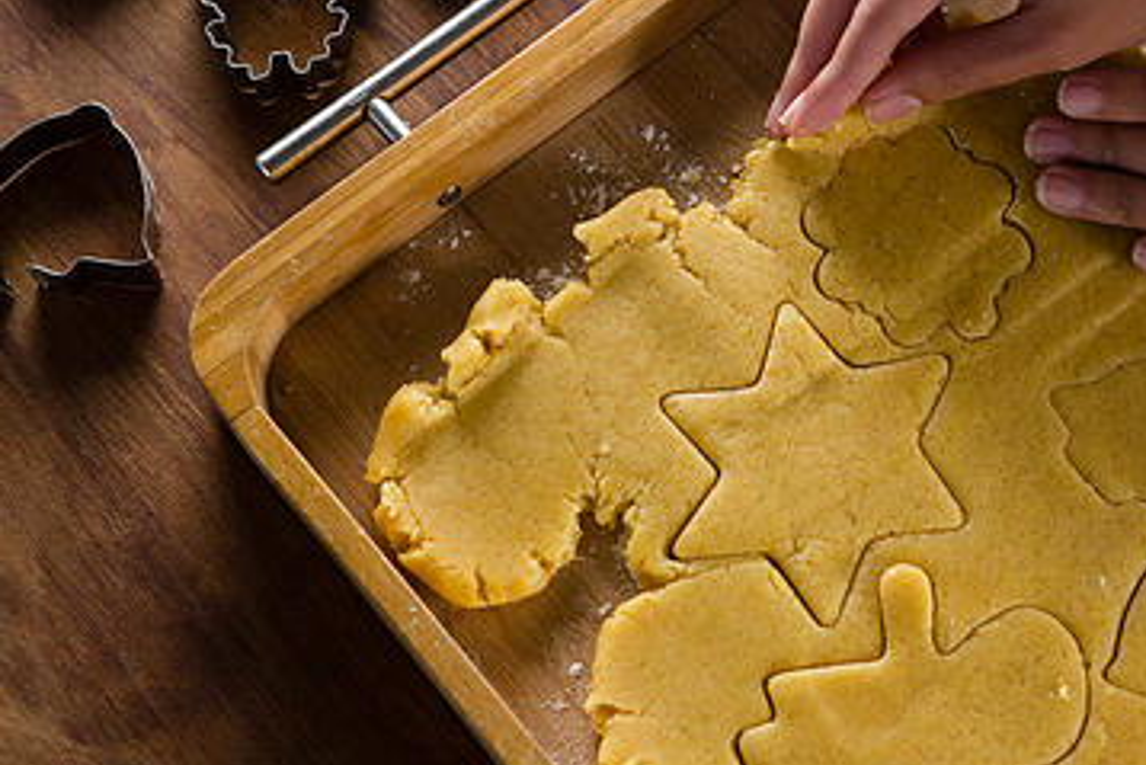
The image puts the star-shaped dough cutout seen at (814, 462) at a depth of 0.43 m.
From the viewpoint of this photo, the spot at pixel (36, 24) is 0.47 m away.
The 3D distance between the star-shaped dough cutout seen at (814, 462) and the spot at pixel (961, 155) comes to 0.09 m.
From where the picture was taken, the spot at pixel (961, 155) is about 0.45 m away.
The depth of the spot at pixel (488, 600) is 0.42 m.
